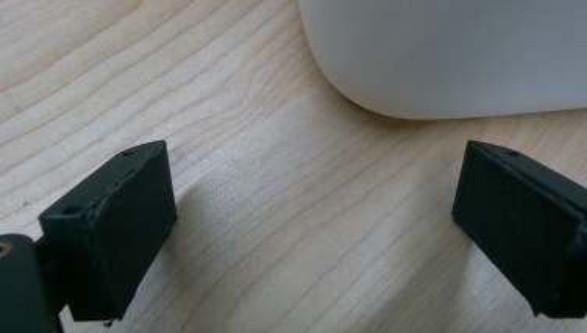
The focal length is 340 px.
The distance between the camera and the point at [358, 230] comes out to 4.3 in.
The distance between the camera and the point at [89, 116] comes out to 4.6 in.
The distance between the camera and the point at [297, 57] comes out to 5.2 in.
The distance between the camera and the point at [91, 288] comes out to 2.5 in.
